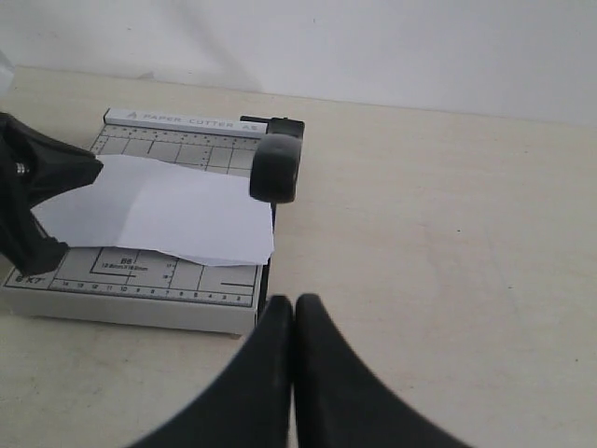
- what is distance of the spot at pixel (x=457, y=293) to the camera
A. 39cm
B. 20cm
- A.
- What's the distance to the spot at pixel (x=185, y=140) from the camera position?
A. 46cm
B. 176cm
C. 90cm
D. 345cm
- A.
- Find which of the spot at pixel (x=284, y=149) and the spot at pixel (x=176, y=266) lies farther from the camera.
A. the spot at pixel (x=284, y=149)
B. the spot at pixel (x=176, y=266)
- B.
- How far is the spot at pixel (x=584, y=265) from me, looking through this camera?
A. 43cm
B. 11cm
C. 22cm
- A.
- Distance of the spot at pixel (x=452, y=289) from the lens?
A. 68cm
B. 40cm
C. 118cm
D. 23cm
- B.
